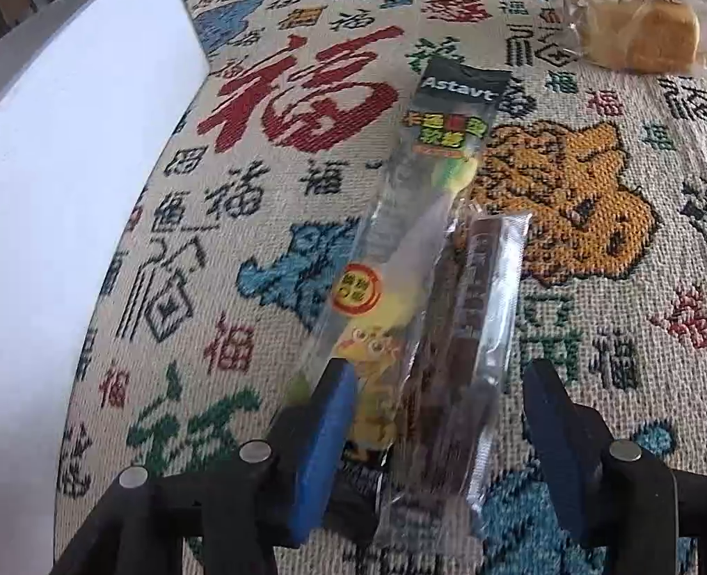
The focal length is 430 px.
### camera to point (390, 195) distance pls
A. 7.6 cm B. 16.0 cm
B

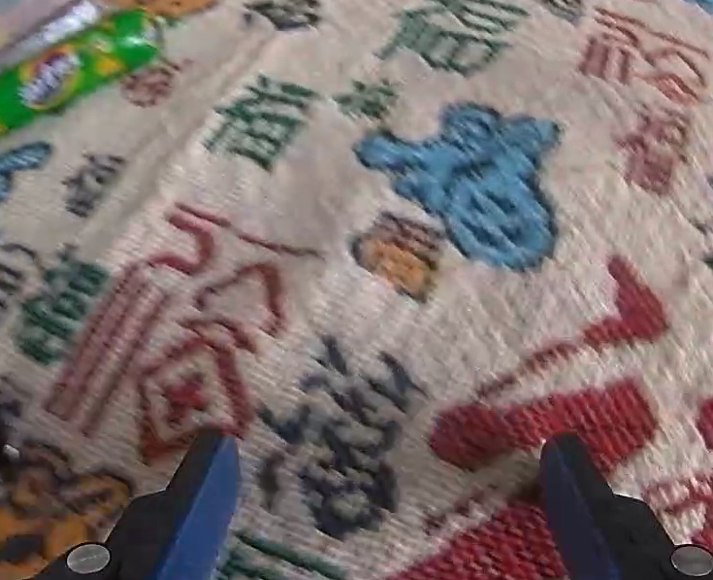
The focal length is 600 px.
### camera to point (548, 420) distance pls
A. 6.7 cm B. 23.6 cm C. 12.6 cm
C

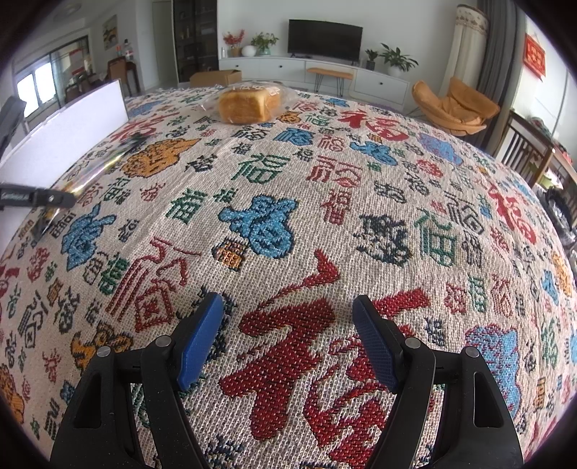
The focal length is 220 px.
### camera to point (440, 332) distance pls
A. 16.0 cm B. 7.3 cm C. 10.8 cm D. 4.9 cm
C

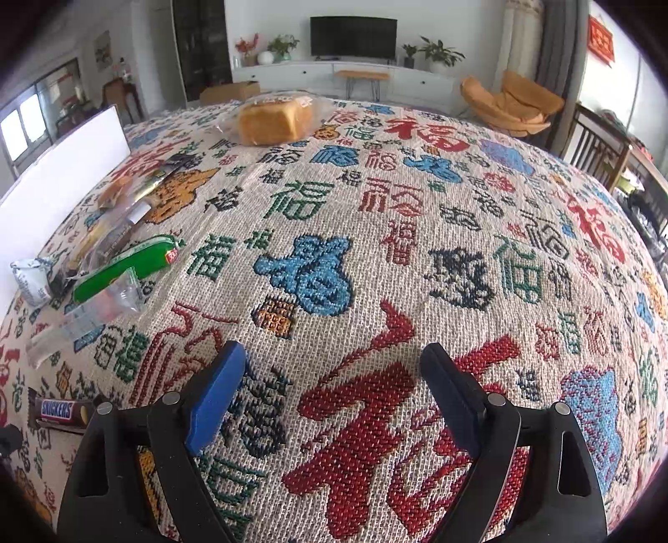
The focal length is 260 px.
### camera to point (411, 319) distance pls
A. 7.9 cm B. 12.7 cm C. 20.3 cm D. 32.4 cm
B

